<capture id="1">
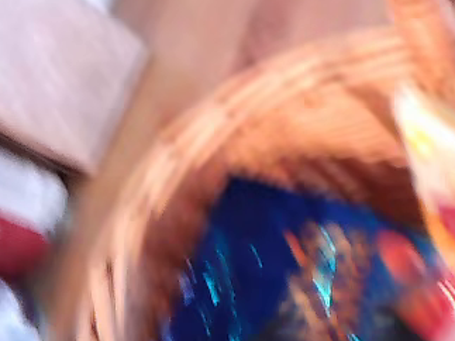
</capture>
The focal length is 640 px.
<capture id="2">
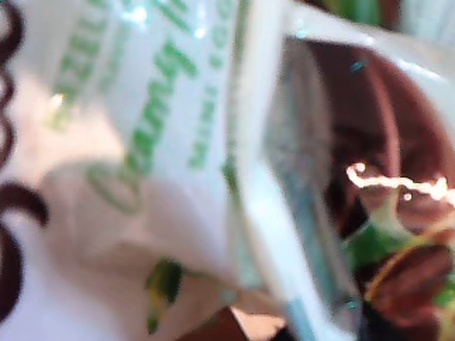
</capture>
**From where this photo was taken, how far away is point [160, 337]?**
16.2cm

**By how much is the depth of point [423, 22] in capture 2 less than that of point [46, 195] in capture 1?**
34.1cm

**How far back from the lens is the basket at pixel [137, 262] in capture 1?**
24.8cm

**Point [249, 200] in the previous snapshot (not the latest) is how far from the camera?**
25.0cm

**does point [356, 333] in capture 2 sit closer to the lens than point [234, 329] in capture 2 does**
yep

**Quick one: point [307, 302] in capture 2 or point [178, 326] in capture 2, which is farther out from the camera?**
point [178, 326] in capture 2

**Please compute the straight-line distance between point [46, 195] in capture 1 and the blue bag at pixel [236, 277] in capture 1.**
28.9cm

